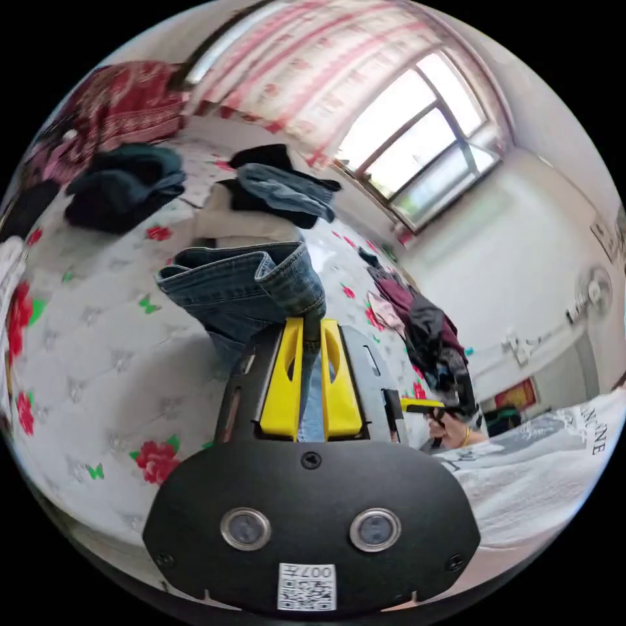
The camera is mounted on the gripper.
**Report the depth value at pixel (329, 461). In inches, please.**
1.8 inches

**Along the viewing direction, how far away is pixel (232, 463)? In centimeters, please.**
4.3 centimeters

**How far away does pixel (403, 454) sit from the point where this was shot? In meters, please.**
0.046 meters

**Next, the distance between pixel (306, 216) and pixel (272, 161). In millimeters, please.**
178 millimeters

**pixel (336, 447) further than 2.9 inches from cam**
no

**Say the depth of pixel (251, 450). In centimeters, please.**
4.7 centimeters

